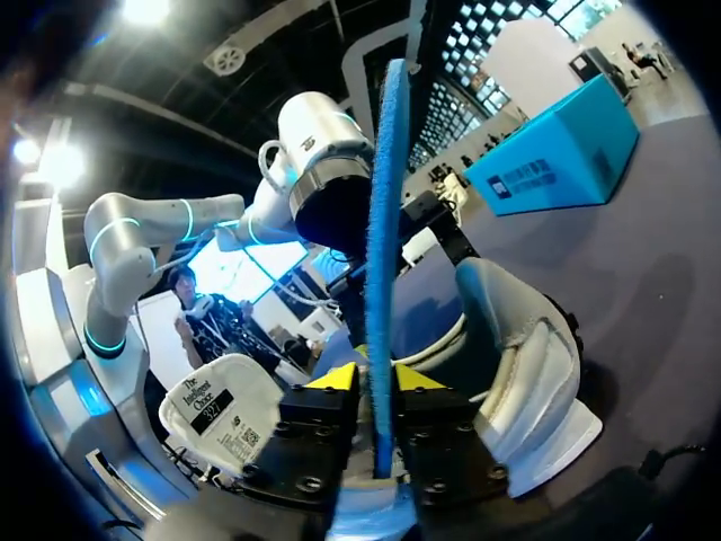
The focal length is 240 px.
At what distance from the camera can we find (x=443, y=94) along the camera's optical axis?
5557 mm

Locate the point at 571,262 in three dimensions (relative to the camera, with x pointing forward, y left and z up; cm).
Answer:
(20.2, -22.2, 1.7)

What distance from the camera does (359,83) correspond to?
14.917ft

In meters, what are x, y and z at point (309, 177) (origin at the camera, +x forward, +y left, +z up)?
(0.149, 0.046, 0.069)

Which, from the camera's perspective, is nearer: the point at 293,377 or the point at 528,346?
the point at 528,346

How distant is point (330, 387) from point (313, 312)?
462.9 centimetres

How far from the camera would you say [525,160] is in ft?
0.989

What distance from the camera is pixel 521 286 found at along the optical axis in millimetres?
90

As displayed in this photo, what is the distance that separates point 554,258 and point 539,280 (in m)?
0.040

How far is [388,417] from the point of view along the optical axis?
0.260 ft

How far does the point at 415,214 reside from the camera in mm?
172

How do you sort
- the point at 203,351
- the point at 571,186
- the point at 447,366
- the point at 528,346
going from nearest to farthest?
the point at 528,346 < the point at 447,366 < the point at 571,186 < the point at 203,351

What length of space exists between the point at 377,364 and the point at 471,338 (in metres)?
0.067

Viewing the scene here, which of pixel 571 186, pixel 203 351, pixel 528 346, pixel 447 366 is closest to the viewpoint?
pixel 528 346

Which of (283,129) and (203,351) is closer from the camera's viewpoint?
(283,129)

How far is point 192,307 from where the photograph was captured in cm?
122.0

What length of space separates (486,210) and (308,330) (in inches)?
167.62

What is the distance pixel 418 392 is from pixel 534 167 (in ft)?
1.280

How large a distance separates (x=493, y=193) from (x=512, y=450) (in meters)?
0.530

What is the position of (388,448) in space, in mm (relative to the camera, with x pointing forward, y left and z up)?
(75, -5, -67)

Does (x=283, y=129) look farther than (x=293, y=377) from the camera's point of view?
No

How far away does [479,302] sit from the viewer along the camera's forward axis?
97 mm

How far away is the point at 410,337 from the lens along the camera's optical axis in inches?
15.23
